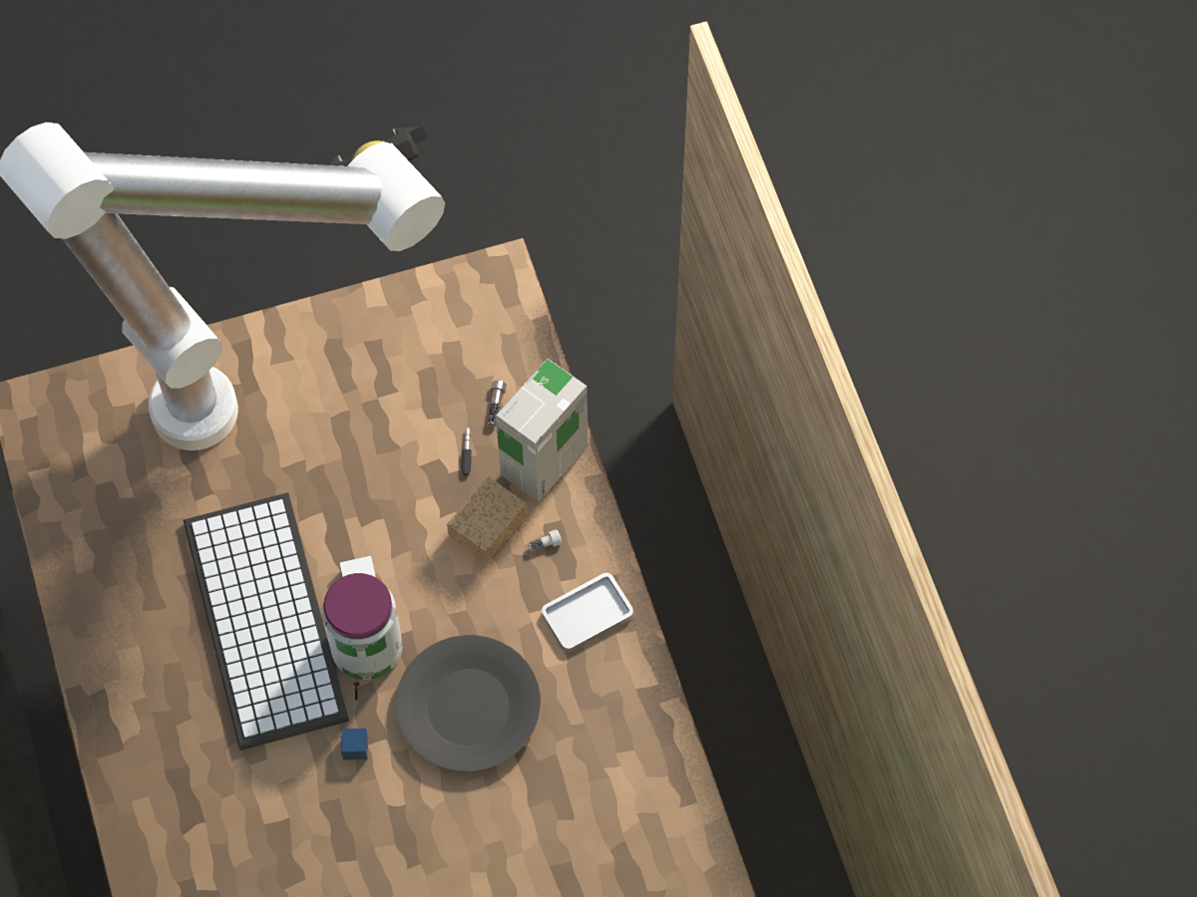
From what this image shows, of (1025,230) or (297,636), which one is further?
(1025,230)

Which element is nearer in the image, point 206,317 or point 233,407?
point 233,407

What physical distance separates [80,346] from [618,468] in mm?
832

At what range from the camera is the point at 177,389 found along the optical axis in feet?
10.493

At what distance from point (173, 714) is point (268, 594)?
17.9cm

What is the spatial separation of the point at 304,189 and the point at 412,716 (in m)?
0.655

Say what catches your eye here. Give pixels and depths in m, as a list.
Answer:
- plug [466,454]: 3.284 m
- plate [468,703]: 3.152 m

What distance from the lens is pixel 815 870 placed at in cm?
369.9

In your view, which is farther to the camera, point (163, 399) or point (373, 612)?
point (163, 399)

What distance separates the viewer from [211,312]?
13.390 ft

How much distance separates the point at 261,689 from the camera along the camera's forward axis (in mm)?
3147

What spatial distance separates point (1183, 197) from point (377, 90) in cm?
126.3

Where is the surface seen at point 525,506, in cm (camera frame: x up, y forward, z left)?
(-7.0, 323.3, 8.8)

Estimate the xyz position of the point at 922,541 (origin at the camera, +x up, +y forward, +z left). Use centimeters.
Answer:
(-13.5, 391.3, -46.8)

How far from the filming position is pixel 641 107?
166.88 inches

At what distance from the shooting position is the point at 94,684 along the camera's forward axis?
3168 millimetres

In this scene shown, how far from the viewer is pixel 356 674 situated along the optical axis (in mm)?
3150

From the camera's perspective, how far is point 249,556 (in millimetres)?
3223
